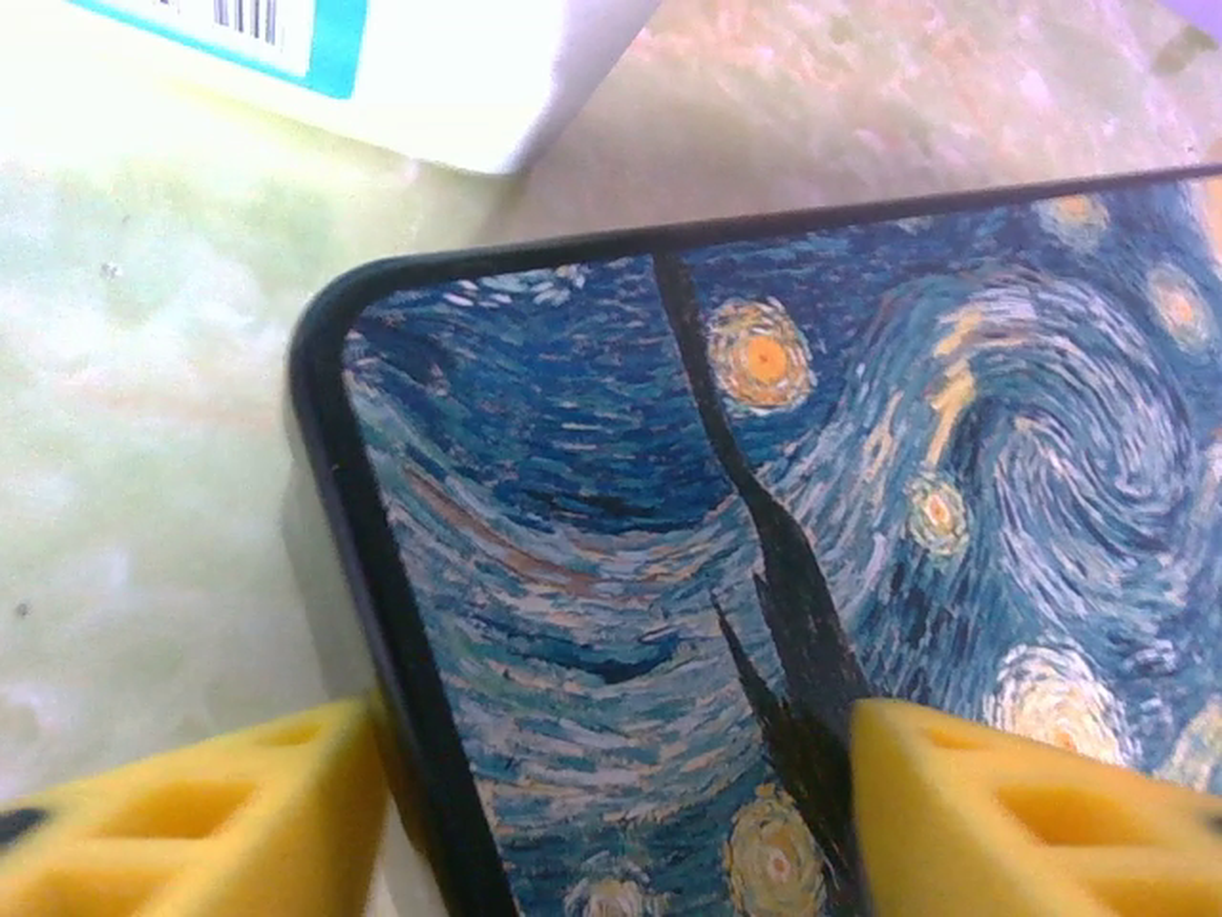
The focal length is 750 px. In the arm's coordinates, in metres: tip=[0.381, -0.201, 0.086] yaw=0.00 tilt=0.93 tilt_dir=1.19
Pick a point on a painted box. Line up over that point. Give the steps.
Painted box: pixel (860, 383)
Going straight down, the gripper lands at: (619, 692)
Offset right in the picture: about 0.042 m
Offset up in the picture: about 0.050 m
Picture right, in the arm's axes = (cos(yaw), sin(yaw)) = (cos(0.00), sin(0.00)) = (1.000, 0.000)
Picture up, in the arm's axes = (-sin(yaw), cos(yaw)) = (0.000, 1.000)
Move = offset right * picture right + offset up * picture up = 0.042 * (1.000, 0.000) + 0.050 * (0.000, 1.000) = (0.042, 0.050) m
New position = tip + move = (0.381, -0.201) + (0.042, 0.050) = (0.423, -0.151) m
Length of the move = sqrt(0.042^2 + 0.050^2) = 0.065 m
Already lined up (within 0.02 m)? 0.065 >= 0.02, so no
